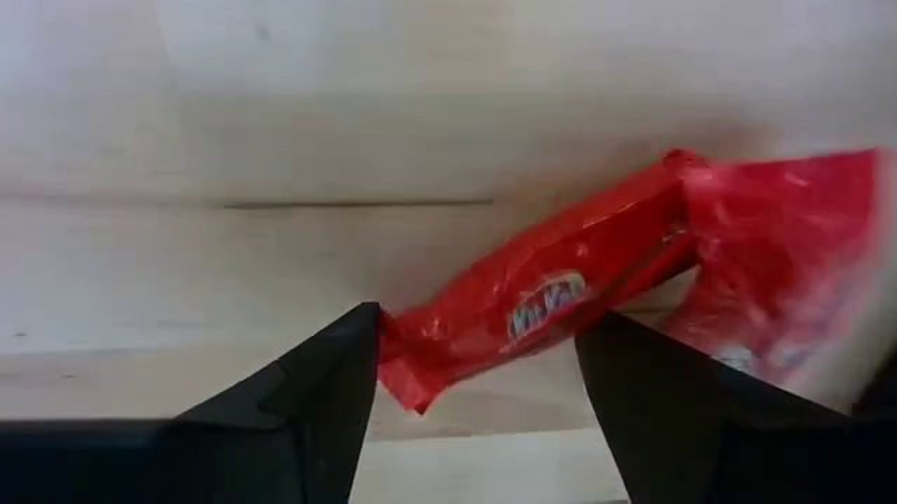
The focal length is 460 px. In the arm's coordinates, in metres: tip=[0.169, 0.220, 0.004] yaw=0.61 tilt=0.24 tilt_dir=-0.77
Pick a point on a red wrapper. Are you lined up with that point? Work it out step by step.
Red wrapper: pixel (611, 245)
Where the gripper would land: (490, 328)
Offset right in the image ≈ 0.023 m
Offset up in the image ≈ 0.026 m
Image right, in the arm's axes = (cos(yaw), sin(yaw)) = (cos(0.61), sin(0.61)) = (0.820, 0.573)
Image up, in the arm's axes = (-sin(yaw), cos(yaw)) = (-0.573, 0.820)
Move = offset right × image right + offset up × image up = 0.023 × (0.820, 0.573) + 0.026 × (-0.573, 0.820) = (0.004, 0.034) m
Target = tip + move = (0.169, 0.220) + (0.004, 0.034) = (0.173, 0.254) m
Distance to move = √(0.004² + 0.034²) = 0.034 m
Lined up (within 0.02 m)? 0.034 ≥ 0.02, so no
